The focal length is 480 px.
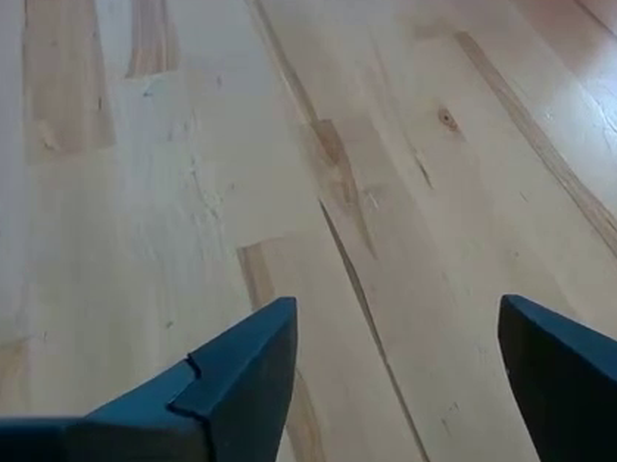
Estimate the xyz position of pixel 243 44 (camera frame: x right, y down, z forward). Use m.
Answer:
(-0.038, -0.113, 0.300)

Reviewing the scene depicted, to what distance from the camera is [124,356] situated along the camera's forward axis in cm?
19.9

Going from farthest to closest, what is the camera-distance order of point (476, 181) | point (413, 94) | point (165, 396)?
point (413, 94), point (476, 181), point (165, 396)

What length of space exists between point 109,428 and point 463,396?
167 millimetres

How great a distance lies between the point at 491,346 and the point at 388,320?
0.044 m

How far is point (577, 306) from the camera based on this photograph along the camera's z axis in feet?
0.650

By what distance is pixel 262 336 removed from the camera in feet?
0.278

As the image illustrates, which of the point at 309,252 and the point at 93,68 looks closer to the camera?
the point at 309,252

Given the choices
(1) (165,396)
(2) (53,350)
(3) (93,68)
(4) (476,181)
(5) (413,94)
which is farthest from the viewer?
(3) (93,68)

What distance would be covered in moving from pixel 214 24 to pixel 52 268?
7.06 inches

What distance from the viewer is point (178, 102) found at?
27.5cm

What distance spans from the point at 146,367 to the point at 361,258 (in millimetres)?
99

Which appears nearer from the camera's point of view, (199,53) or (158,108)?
(158,108)

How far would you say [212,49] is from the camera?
0.299m

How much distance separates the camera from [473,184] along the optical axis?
9.29 inches

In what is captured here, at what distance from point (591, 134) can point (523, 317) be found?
21.0cm

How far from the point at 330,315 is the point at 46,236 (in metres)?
0.135

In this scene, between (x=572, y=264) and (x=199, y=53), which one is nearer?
(x=572, y=264)

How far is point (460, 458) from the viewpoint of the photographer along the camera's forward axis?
6.69 inches

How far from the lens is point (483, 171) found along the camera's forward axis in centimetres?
24.0

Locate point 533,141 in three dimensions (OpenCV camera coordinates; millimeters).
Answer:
(123, -49, 250)

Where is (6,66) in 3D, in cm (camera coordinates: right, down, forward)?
(-17.1, -9.4, 29.6)

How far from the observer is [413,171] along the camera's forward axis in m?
0.242
